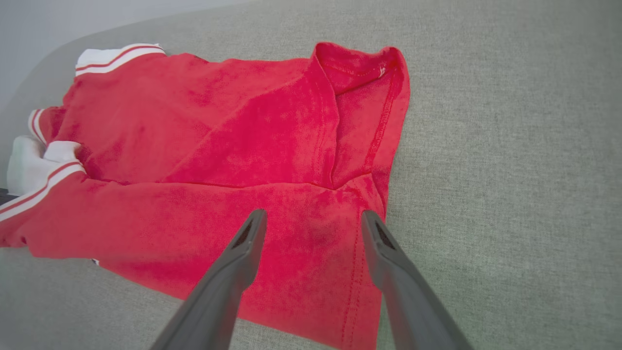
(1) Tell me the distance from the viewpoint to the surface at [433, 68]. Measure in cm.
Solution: 20.4 cm
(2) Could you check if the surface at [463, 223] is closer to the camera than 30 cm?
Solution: yes
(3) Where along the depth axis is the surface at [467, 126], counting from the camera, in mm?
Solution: 175 mm
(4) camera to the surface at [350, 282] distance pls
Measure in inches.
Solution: 5.4 in
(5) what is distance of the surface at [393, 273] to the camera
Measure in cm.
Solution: 7.4 cm
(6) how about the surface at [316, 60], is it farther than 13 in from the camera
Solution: no
